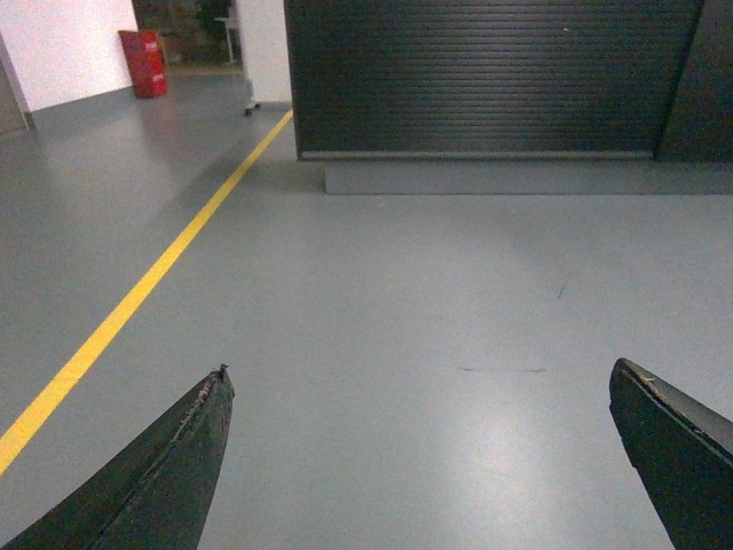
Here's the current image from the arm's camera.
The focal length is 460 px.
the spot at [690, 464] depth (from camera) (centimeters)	7.6
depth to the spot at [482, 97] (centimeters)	163.1
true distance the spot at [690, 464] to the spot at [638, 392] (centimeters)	1.5
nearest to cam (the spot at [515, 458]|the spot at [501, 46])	spot at [515, 458]
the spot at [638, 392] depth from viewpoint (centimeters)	8.8
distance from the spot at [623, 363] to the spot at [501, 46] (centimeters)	171.0
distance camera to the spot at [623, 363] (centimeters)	9.4
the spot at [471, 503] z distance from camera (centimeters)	70.5
